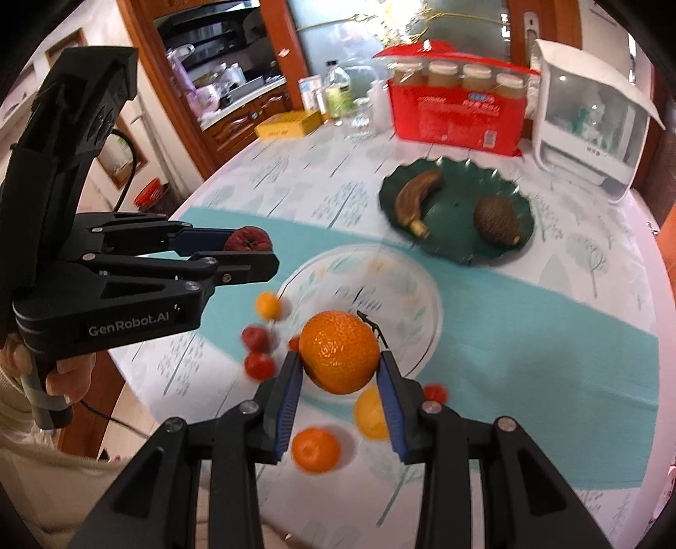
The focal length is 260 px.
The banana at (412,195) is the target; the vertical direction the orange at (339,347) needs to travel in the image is up.
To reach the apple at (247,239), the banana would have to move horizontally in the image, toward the left.
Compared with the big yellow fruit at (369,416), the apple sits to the left in the photo.
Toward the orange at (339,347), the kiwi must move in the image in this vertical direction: down.
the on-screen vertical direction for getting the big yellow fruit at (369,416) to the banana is up
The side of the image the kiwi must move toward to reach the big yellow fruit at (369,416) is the left.
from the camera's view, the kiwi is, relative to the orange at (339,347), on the right.
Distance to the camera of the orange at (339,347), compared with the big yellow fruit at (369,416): closer.
